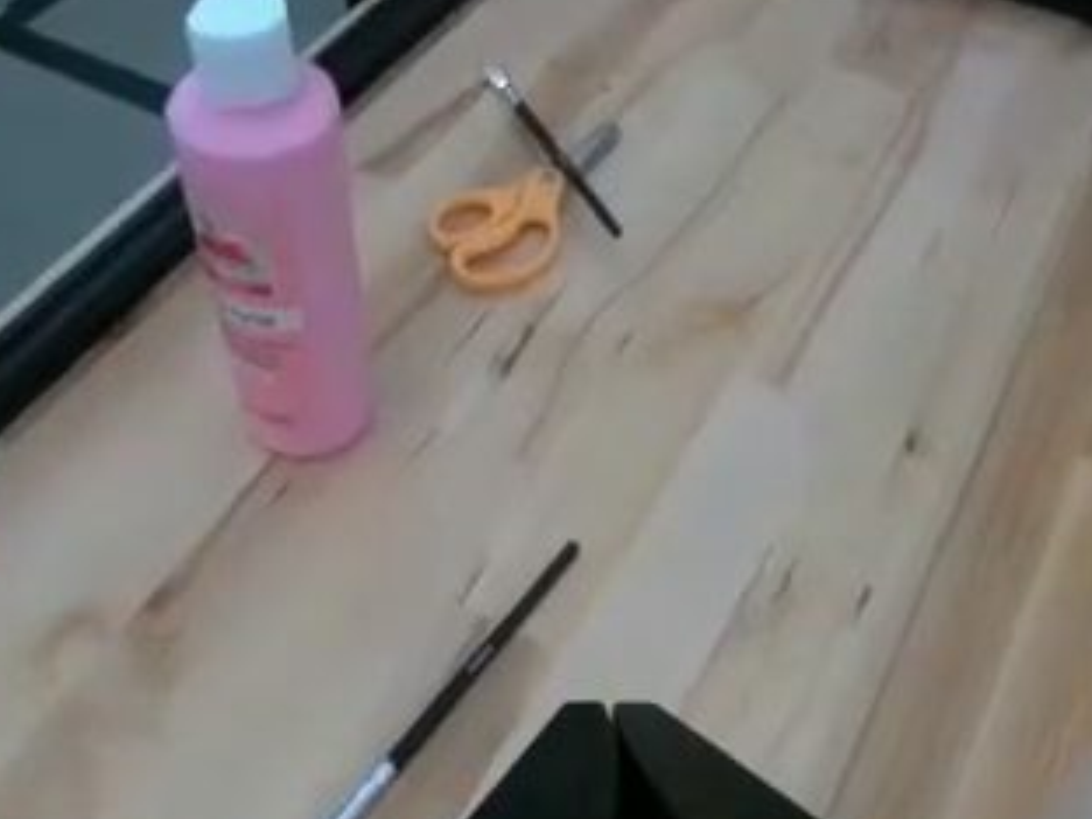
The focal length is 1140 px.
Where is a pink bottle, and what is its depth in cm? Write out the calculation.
Position in the image: (257, 99)
Edges: (197, 235), (351, 201)
Size in pixels = √((351 − 197)² + (235 − 201)²) = 158 px
Real size ≈ 4.7 cm
Distance = focal length × real size ÷ size in pixels = 1140 × 4.7 ÷ 158 = 33.9 cm
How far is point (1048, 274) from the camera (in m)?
0.488
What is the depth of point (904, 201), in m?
0.512
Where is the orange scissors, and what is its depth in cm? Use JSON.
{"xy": [491, 229], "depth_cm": 49.1}
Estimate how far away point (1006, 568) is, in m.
0.404
